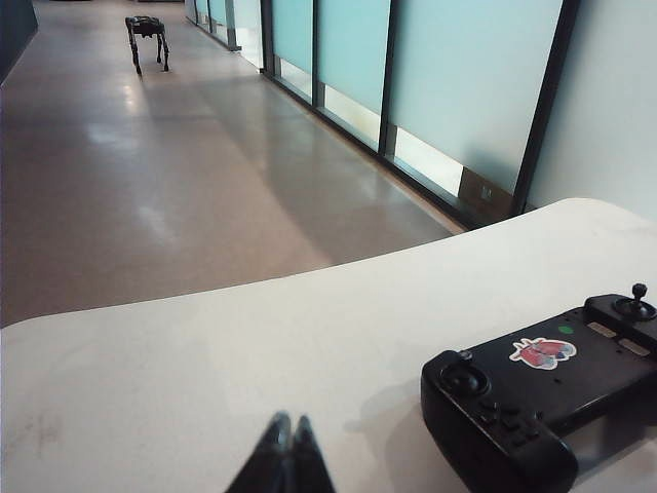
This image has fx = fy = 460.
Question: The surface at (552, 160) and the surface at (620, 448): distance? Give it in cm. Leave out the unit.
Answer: 146.6

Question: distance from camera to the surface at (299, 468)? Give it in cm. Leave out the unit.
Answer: 8.2

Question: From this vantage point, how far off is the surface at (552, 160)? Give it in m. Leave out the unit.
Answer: 1.590

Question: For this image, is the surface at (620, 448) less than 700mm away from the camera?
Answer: yes

